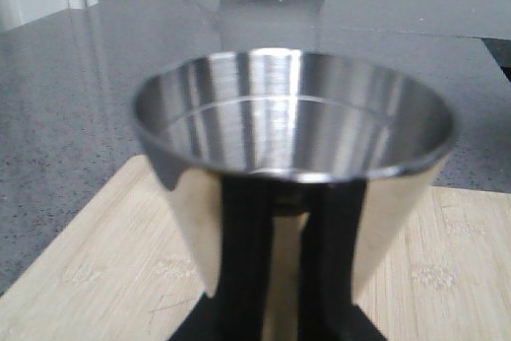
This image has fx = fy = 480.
What's the distance from the claw tips to the jigger seen at column 294, row 158? Round it. Don't use digits.
four centimetres
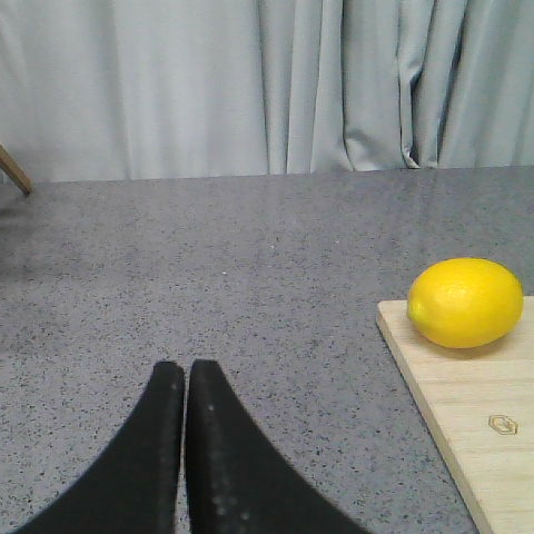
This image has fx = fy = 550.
What's the distance from the claw tips to the lemon seen at column 465, row 303? Round it. Don't use digits.
thirty-three centimetres
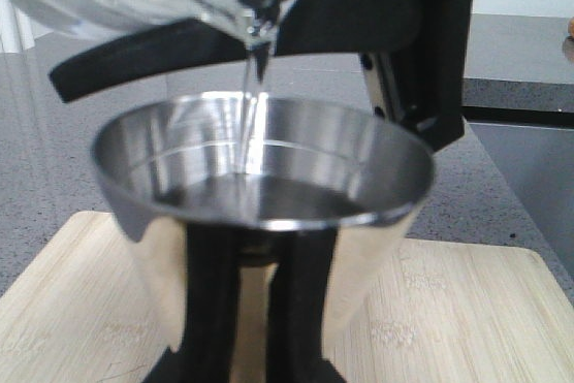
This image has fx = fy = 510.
What's the distance from the claw tips to the jigger seen at column 260, row 245? Round it. Don't use digits.
seven centimetres
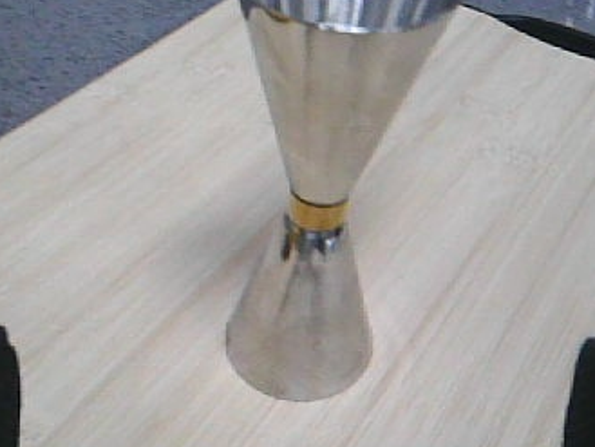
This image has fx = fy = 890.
What's the distance from the claw tips to the jigger seen at column 346, row 4? Round it. Don't use digits.
ten centimetres
